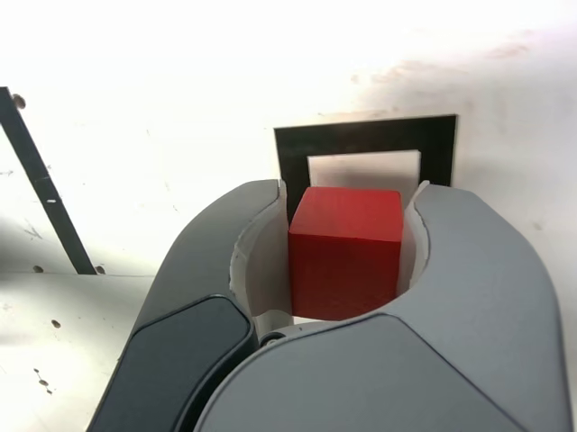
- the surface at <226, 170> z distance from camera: 22.1 cm
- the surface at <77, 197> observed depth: 25.6 cm
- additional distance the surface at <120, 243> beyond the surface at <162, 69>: 7.1 cm
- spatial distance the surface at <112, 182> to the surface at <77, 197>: 3.6 cm
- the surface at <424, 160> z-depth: 19.3 cm
